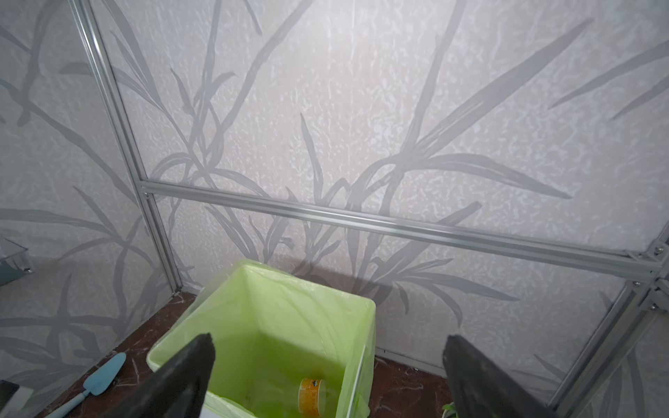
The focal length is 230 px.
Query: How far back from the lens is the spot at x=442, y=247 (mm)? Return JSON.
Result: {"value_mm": 522}
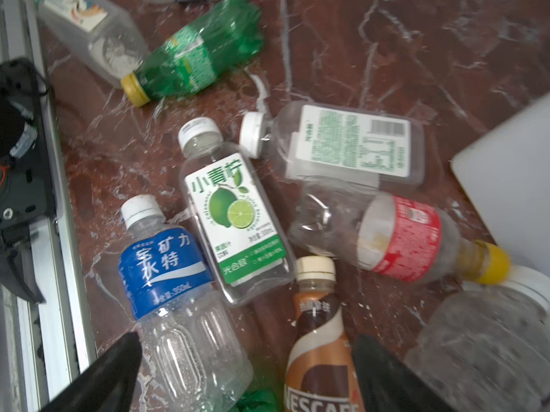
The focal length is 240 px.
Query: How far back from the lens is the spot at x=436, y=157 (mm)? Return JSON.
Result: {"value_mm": 268}
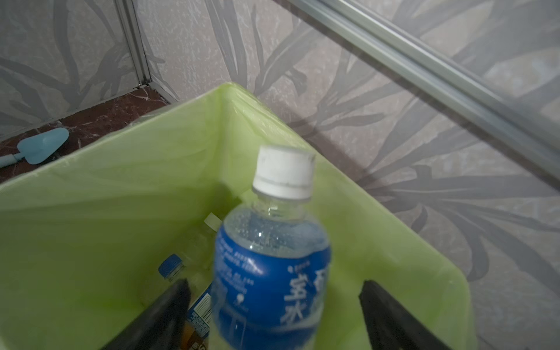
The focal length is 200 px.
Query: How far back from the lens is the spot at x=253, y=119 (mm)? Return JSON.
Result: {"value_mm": 218}
